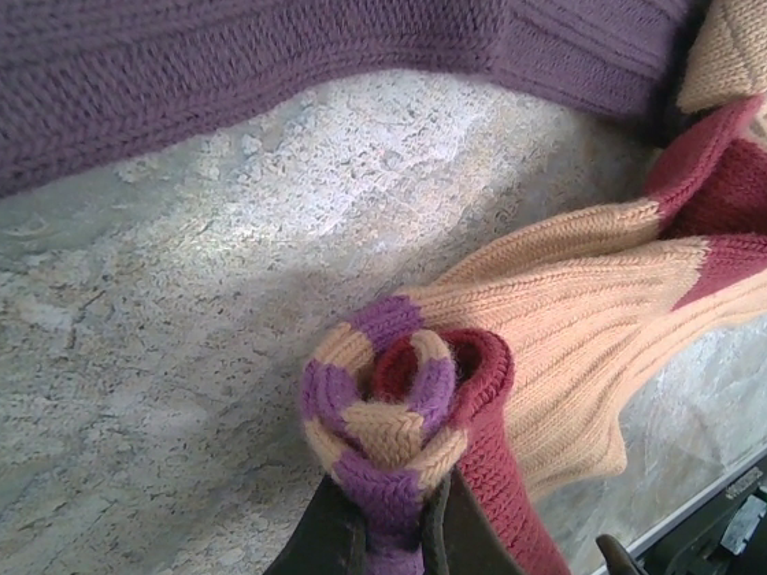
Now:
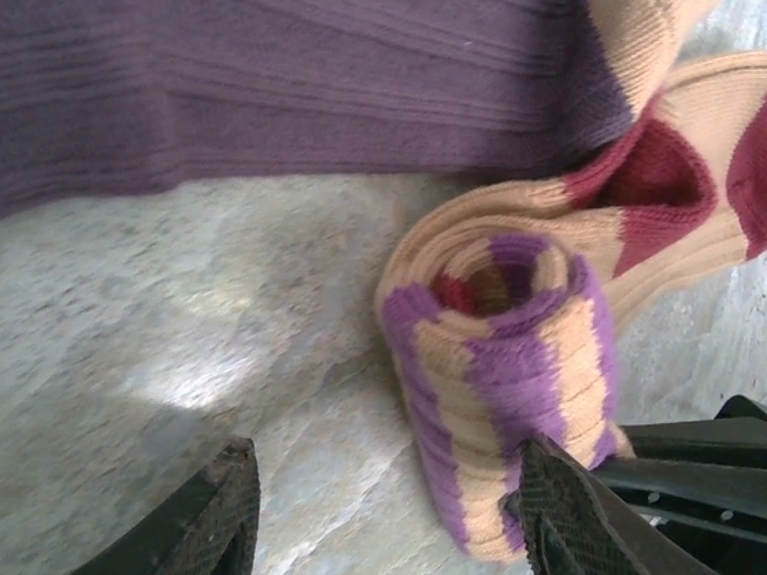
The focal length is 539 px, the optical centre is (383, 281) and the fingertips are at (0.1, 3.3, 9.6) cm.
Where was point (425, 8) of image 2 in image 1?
out of view
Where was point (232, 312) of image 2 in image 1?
[459, 205]
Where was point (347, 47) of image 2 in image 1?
out of view
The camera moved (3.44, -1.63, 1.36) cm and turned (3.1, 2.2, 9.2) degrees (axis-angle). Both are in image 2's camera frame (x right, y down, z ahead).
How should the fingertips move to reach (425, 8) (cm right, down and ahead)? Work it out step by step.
Match in image 1: out of view, so can't triangulate
Estimated depth ≈ 9.6 cm
Right of the camera = (x − centre x) × depth ÷ focal length = (425 − 383) × 9.6 ÷ 539 = 0.7 cm
Down from the camera = (y − centre y) × depth ÷ focal length = (8 − 281) × 9.6 ÷ 539 = -4.9 cm
From the fingertips = (right, down, depth) − fingertips = (0.7, -4.9, 9.6) − (0.1, 3.3, 9.6) = (0.6, -8.2, 0.0) cm
Between the fingers? no
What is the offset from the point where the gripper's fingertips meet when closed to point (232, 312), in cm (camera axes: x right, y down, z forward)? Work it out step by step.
Match in image 1: (459, 205)
Lens distortion: small
With the camera's turn undone = (459, 205) rotated by (-3.1, -2.2, -9.2) degrees = (427, 225)
Shift in x = 427 − 232 = 195 px
Pixels from centre = 427 − 383 = 44 px
Depth = (focal length × move right − pixels from centre × move ahead) ÷ shift = (539 × 3.44 − 44 × 1.36) ÷ 195 = (1854.16 − 59.84) ÷ 195 = 1794.32 ÷ 195 = 9.2 cm
Right of the camera = (x − centre x) × depth ÷ focal length = (232 − 383) × 9.2 ÷ 539 = -2.6 cm
Down from the camera = (y − centre y) × depth ÷ focal length = (312 − 281) × 9.2 ÷ 539 = 0.5 cm
From the fingertips = (right, down, depth) − fingertips = (-2.6, 0.5, 9.2) − (0.1, 3.3, 9.6) = (-2.7, -2.8, -0.4) cm
Between the fingers? no
